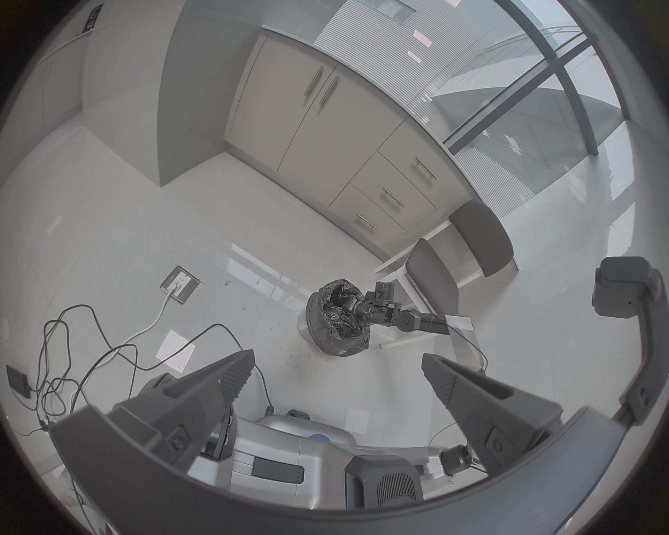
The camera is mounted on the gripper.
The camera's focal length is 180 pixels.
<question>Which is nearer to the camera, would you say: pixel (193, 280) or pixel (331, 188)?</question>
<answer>Pixel (193, 280) is in front.</answer>
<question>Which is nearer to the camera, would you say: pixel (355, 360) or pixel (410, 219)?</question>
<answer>Pixel (355, 360) is in front.</answer>
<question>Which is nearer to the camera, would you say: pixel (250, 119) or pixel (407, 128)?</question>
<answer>Pixel (407, 128) is in front.</answer>
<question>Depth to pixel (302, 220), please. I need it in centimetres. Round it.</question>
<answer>Roughly 107 cm from the viewpoint.</answer>
